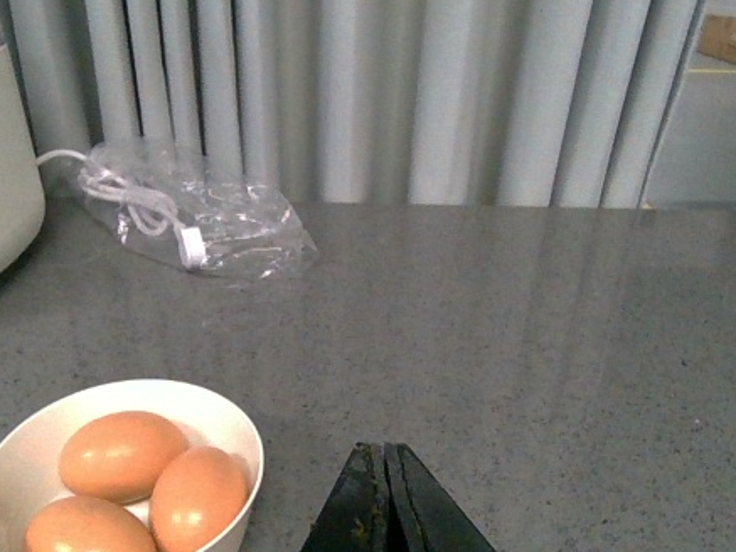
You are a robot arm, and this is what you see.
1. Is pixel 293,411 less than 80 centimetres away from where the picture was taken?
yes
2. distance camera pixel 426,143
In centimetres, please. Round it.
about 68 centimetres
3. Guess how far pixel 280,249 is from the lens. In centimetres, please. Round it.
about 54 centimetres
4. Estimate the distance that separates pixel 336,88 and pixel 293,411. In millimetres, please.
about 371 millimetres
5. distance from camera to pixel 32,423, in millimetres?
about 291 millimetres
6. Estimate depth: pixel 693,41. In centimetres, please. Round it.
about 62 centimetres
